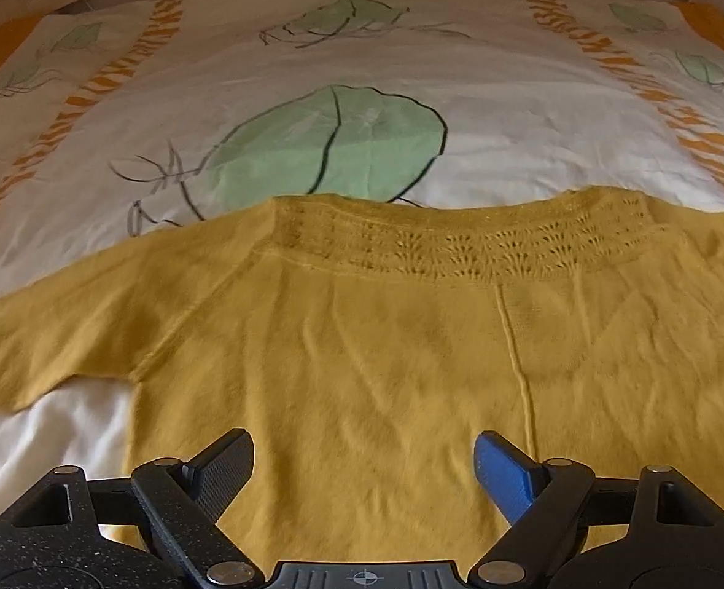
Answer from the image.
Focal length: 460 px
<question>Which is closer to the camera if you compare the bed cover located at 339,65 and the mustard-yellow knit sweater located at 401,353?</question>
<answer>The mustard-yellow knit sweater</answer>
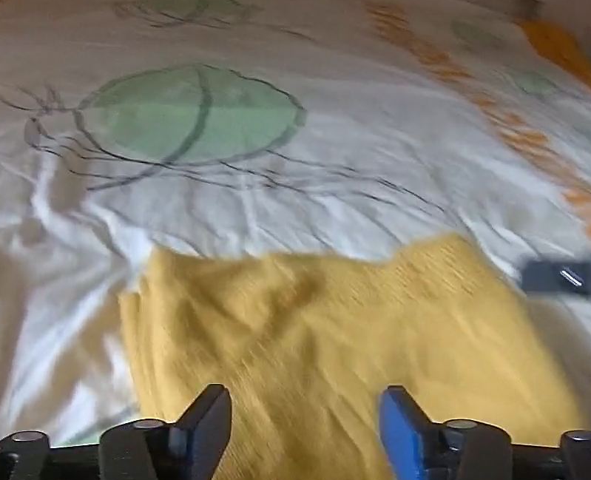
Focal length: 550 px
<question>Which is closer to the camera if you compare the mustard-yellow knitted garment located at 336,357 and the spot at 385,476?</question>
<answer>The spot at 385,476</answer>
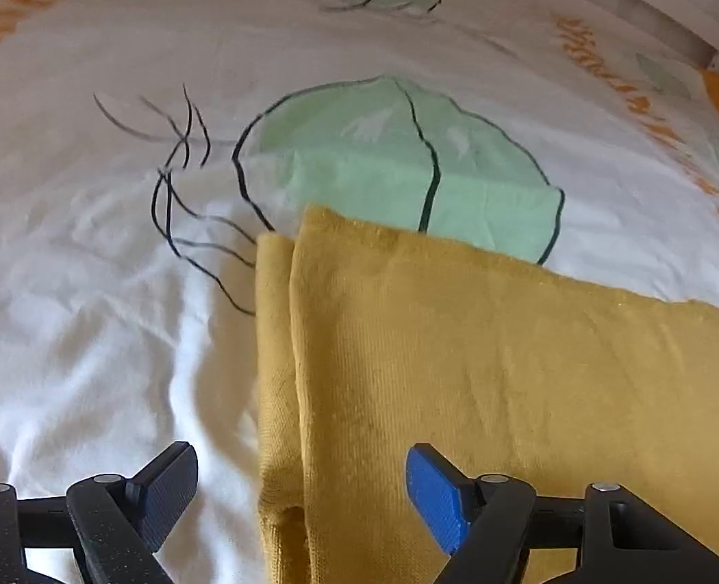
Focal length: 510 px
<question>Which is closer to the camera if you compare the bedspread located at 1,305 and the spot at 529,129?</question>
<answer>The bedspread located at 1,305</answer>
